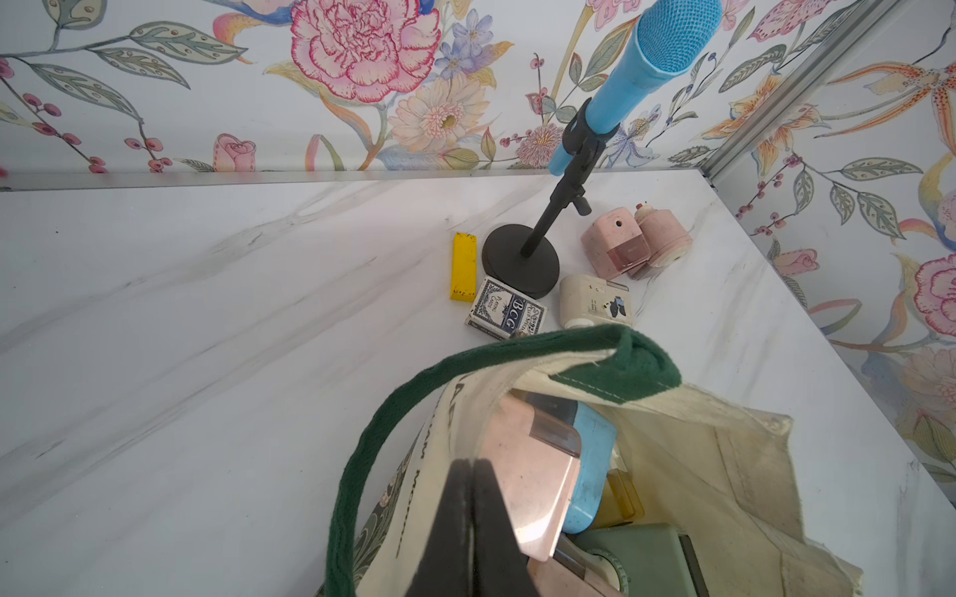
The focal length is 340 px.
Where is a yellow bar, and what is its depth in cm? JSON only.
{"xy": [463, 266], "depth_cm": 42.3}
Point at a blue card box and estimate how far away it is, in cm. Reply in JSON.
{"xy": [507, 315], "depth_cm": 40.1}
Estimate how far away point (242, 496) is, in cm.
27.6
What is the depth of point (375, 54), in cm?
37.6
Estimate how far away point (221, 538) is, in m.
0.261
